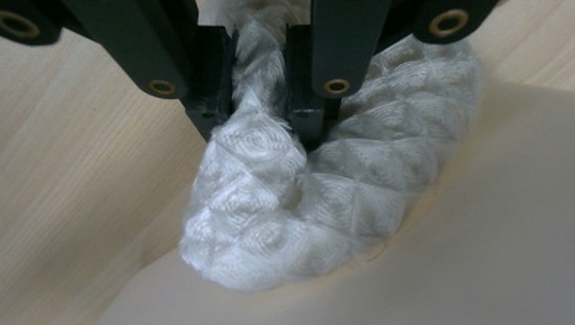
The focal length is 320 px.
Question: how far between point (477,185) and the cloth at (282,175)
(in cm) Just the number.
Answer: 5.3

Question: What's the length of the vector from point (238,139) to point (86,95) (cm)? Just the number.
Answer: 11.9

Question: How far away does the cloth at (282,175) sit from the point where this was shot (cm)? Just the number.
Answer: 8.3

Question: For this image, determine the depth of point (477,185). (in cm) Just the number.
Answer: 8.4

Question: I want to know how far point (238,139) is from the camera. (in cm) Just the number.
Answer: 8.2

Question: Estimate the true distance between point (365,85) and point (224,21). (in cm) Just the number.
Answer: 4.6

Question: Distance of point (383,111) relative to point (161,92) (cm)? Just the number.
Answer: 5.9

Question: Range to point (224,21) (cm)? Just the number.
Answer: 9.2

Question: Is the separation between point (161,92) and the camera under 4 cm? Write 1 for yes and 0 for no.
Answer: 0

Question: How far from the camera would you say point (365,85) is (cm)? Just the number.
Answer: 9.4

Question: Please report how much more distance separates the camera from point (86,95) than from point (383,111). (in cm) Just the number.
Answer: 6.9

